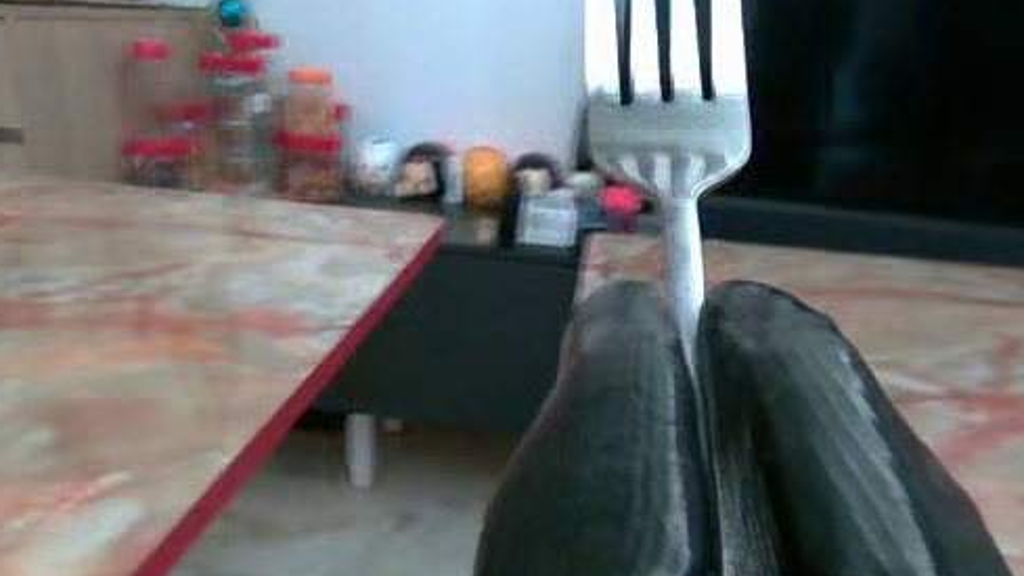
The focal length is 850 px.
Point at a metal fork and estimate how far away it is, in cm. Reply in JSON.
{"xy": [675, 145], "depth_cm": 12.0}
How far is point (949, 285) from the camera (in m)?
0.880
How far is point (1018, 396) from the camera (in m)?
0.575
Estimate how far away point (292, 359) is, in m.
0.526
